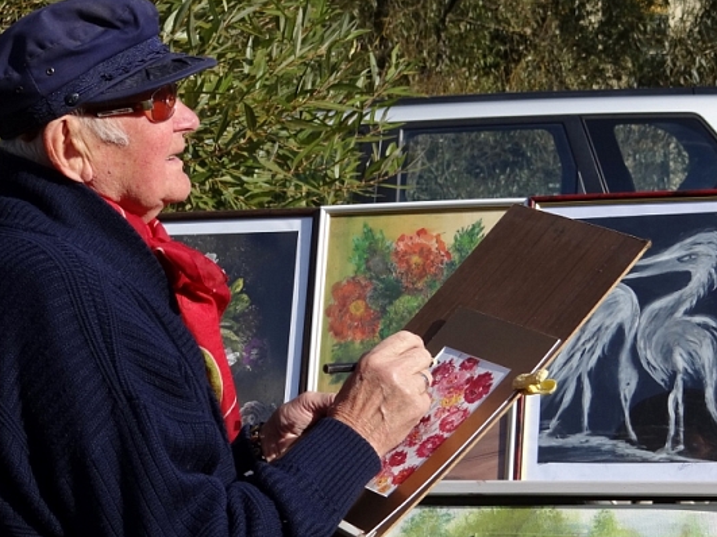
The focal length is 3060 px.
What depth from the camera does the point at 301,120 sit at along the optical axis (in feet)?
29.6

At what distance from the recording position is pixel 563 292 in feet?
16.6

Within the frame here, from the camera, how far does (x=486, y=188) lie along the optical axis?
13.5m

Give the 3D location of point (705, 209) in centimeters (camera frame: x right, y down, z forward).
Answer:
(100, -17, 880)

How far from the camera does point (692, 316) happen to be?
861 centimetres

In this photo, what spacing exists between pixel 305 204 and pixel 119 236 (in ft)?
19.9

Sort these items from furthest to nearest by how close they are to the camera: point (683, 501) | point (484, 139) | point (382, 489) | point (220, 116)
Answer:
point (484, 139) → point (220, 116) → point (683, 501) → point (382, 489)

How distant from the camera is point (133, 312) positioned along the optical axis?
3.98 m

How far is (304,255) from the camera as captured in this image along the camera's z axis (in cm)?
955

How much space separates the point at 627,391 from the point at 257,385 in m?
1.25

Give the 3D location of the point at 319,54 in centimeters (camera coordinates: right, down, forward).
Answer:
(-12, -64, 913)

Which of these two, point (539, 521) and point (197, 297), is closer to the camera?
point (197, 297)

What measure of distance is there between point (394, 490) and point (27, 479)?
3.69ft

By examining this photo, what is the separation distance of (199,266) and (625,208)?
468 cm

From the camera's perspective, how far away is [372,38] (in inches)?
876

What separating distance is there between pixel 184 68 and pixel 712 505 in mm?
2663

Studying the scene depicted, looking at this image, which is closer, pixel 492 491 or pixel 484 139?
pixel 492 491

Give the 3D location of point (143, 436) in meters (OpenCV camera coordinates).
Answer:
(-0.26, 0.21, 3.75)

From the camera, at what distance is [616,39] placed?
23.6 metres

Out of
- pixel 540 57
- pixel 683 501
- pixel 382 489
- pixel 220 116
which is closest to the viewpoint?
pixel 382 489

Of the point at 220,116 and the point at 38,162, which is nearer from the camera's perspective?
the point at 38,162

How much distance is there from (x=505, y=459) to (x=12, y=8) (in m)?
1.98

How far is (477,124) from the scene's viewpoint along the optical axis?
44.6 ft
